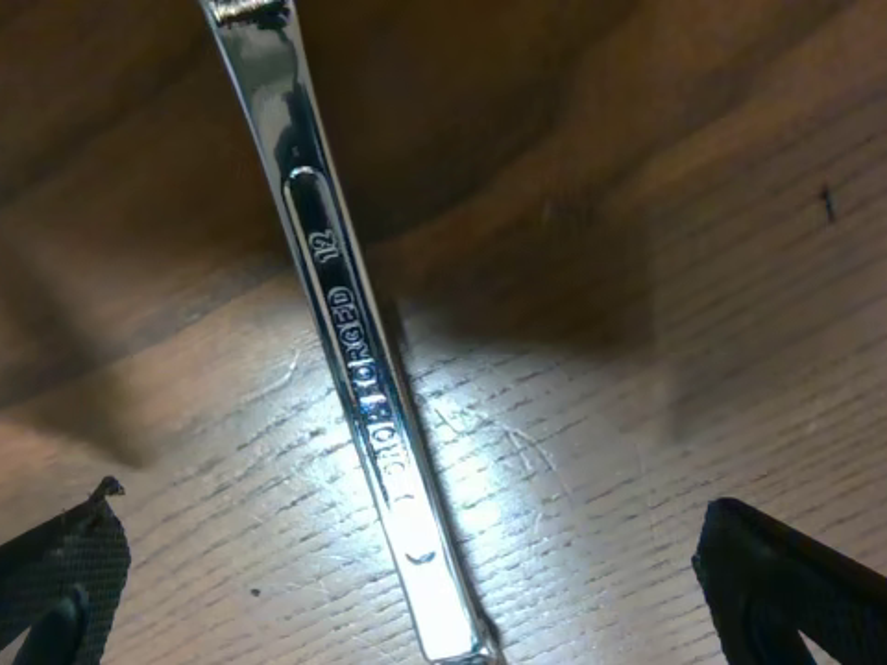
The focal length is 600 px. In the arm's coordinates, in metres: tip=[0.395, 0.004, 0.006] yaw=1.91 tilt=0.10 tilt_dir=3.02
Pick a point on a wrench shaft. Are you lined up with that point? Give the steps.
Wrench shaft: pixel (353, 370)
Where the gripper would land: (402, 498)
Gap right in the picture ≈ -0.008 m
Gap up in the picture ≈ 0.025 m
Picture right, in the arm's axes = (cos(yaw), sin(yaw)) = (cos(1.91), sin(1.91)) = (-0.333, 0.943)
Picture up, in the arm's axes = (-sin(yaw), cos(yaw)) = (-0.943, -0.333)
Move = gap right * picture right + gap up * picture up = -0.008 * (-0.333, 0.943) + 0.025 * (-0.943, -0.333) = (-0.021, -0.016) m
Goal = tip + move = (0.395, 0.004) + (-0.021, -0.016) = (0.374, -0.012) m
Distance to move = sqrt((-0.021)^2 + (-0.016)^2) = 0.026 m
Lined up (within 0.02 m)? 0.026 >= 0.02, so no
